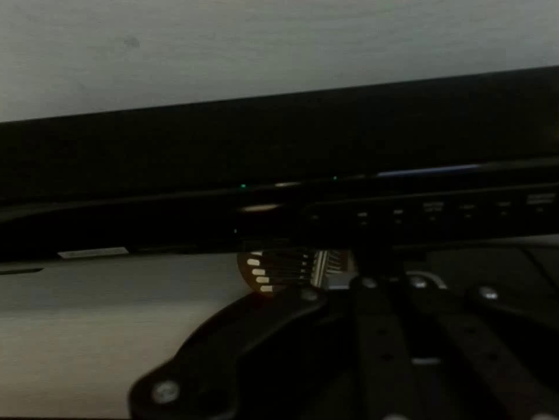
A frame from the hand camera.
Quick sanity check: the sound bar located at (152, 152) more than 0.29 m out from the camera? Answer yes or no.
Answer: no
